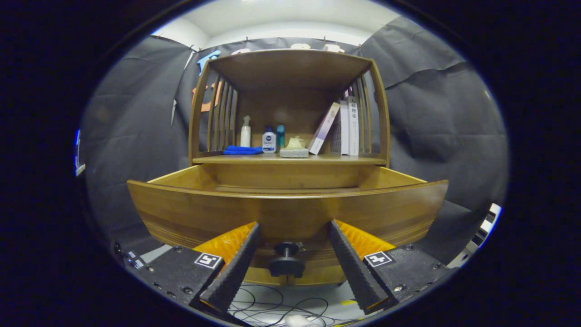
### Give me the depth of the countertop at column 363, row 160. Use inches. No need to be exact.
14

### Give me the depth of the folded blue cloth at column 242, row 150. Use inches. No need to be exact.
21

### Give me the depth of the white spray bottle at column 245, row 133. Use inches. No need to be exact.
24

### Give me the depth of the pale block at column 294, row 151. Use inches. No need to be exact.
14

### Give me the depth of pixel column 401, row 117. Use inches. No need to be exact.
28

